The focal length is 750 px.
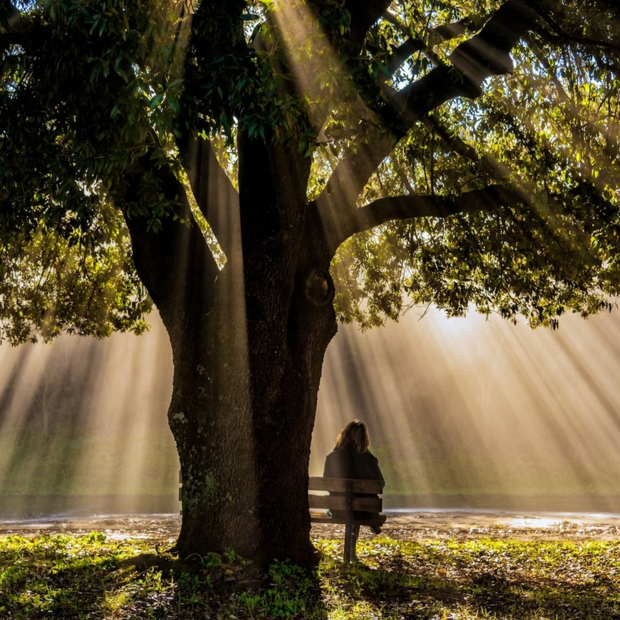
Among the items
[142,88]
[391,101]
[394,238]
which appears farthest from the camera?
[394,238]

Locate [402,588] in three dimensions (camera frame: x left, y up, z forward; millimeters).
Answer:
(-980, -2955, 7930)

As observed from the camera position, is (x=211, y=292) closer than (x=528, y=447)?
Yes

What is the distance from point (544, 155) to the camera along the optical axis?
39.5 ft

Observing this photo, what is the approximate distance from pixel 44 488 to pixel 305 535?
68.6ft

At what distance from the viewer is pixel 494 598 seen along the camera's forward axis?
298 inches

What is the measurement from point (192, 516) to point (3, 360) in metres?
39.7

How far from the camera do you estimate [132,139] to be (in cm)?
672

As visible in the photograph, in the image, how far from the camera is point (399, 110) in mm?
8367

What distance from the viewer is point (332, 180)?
29.9 feet

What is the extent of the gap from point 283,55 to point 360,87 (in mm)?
699

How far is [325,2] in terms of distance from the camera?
6.51m

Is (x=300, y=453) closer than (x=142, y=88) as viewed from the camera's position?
No

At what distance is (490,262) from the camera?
14.6 meters

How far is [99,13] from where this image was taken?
18.3 ft

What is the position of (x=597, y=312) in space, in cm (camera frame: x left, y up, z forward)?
(-606, -6, 1575)

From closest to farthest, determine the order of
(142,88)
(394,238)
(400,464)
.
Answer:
(142,88) < (394,238) < (400,464)

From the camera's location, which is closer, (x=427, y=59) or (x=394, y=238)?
(x=427, y=59)

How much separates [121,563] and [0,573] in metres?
1.26

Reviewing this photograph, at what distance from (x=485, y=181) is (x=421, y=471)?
72.6ft

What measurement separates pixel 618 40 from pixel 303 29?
16.8 ft

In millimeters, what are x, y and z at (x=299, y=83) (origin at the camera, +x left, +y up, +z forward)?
(92, 2066, 6824)

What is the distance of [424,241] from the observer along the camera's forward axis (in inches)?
577
